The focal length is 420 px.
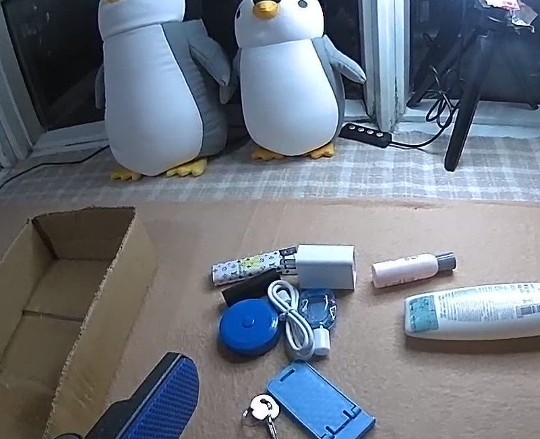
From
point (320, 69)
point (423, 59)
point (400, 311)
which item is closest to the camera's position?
point (400, 311)

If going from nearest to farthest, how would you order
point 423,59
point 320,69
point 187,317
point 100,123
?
point 187,317 → point 320,69 → point 423,59 → point 100,123

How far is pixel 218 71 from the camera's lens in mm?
486

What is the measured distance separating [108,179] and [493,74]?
1.876ft

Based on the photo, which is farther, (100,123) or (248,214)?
(100,123)

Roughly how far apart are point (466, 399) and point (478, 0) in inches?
15.88

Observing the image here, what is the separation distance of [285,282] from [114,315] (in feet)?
0.490

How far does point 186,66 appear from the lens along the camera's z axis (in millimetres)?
486

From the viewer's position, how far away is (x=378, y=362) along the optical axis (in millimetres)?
286

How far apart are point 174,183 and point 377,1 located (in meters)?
0.335

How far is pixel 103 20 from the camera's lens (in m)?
0.457

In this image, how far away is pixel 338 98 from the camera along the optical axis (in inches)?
18.98

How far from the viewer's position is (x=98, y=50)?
628 mm

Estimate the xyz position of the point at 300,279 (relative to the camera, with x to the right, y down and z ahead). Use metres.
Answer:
(0.025, 0.050, 0.346)

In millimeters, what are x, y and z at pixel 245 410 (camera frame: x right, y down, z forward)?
(-23, 136, 280)

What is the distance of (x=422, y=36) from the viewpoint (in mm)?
469

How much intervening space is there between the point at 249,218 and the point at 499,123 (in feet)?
1.188

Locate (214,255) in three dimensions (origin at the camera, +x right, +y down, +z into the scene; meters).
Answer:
(-0.056, 0.035, 0.413)

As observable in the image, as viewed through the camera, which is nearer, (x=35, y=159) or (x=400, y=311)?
(x=400, y=311)

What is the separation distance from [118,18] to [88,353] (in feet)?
1.230

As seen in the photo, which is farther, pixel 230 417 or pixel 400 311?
pixel 400 311

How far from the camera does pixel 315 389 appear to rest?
0.910ft

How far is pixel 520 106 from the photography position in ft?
1.637
